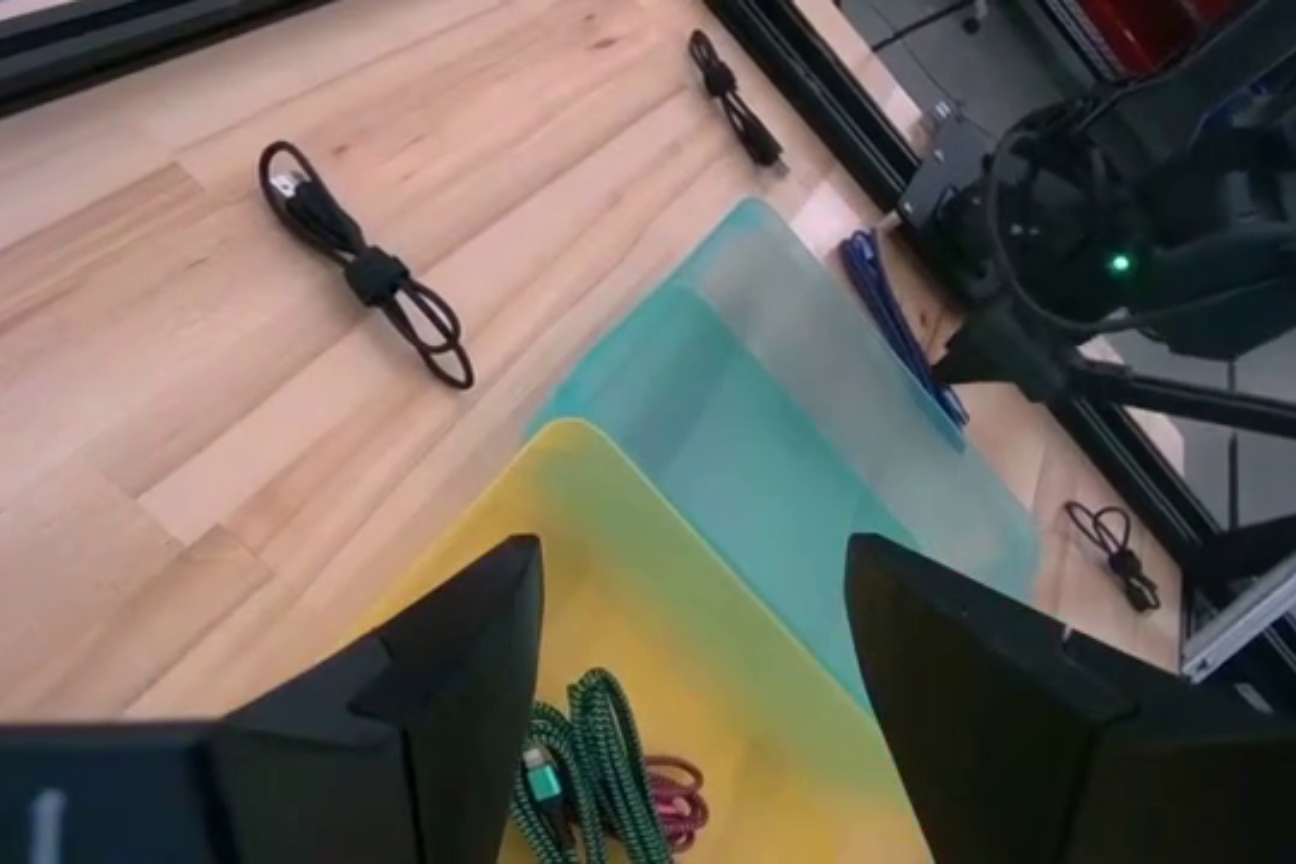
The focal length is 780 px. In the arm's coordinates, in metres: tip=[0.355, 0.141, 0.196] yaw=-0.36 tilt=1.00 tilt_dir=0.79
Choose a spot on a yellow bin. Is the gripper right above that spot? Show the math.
Yellow bin: at (654, 615)
Where the gripper would land: (332, 755)
Error right in the image ≈ 0.116 m
Error up in the image ≈ 0.063 m
Image right, in the arm's axes = (cos(yaw), sin(yaw)) = (cos(-0.36), sin(-0.36)) = (0.936, -0.352)
Image up, in the arm's axes = (-sin(yaw), cos(yaw)) = (0.352, 0.936)
Move = error right · image right + error up · image up = 0.116 · (0.936, -0.352) + 0.063 · (0.352, 0.936) = (0.131, 0.018) m
Goal = tip + move = (0.355, 0.141) + (0.131, 0.018) = (0.486, 0.159) m
Distance to move = √(0.131² + 0.018²) = 0.132 m
Lined up (within 0.02 m)? 0.132 ≥ 0.02, so no
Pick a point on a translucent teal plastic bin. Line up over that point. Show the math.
Translucent teal plastic bin: at (750, 387)
Where the gripper would land: (332, 755)
Error right in the image ≈ 0.191 m
Error up in the image ≈ 0.212 m
Image right, in the arm's axes = (cos(yaw), sin(yaw)) = (cos(-0.36), sin(-0.36)) = (0.936, -0.352)
Image up, in the arm's axes = (-sin(yaw), cos(yaw)) = (0.352, 0.936)
Move = error right · image right + error up · image up = 0.191 · (0.936, -0.352) + 0.212 · (0.352, 0.936) = (0.253, 0.131) m
Goal = tip + move = (0.355, 0.141) + (0.253, 0.131) = (0.608, 0.272) m
Distance to move = √(0.253² + 0.131²) = 0.285 m
Lined up already (within 0.02 m)? 0.285 ≥ 0.02, so no
